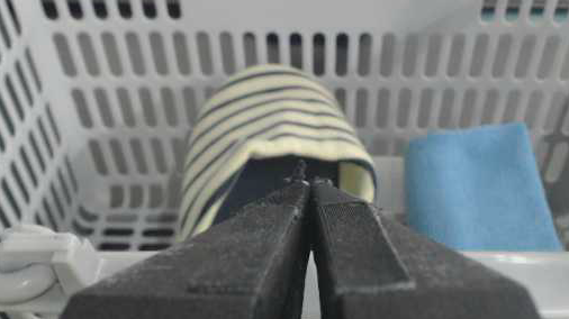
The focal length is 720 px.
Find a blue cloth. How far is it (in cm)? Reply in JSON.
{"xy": [473, 184], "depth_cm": 42.0}
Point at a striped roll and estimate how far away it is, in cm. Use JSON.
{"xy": [271, 111], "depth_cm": 44.0}
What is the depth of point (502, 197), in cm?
41.1
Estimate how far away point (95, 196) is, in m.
0.575
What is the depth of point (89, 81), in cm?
51.8
